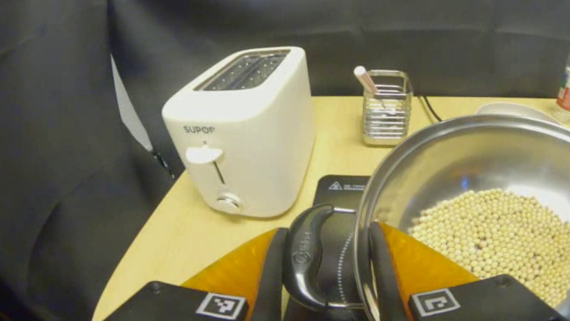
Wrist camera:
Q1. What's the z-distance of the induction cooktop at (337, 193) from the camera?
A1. The induction cooktop at (337, 193) sits about 0.290 m away.

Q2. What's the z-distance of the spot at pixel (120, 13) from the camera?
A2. The spot at pixel (120, 13) sits about 0.456 m away.

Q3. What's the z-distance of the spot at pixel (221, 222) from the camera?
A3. The spot at pixel (221, 222) sits about 0.343 m away.

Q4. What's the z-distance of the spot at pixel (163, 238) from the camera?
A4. The spot at pixel (163, 238) sits about 0.324 m away.

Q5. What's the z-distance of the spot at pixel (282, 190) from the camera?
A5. The spot at pixel (282, 190) sits about 0.308 m away.

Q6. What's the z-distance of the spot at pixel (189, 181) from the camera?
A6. The spot at pixel (189, 181) sits about 0.421 m away.

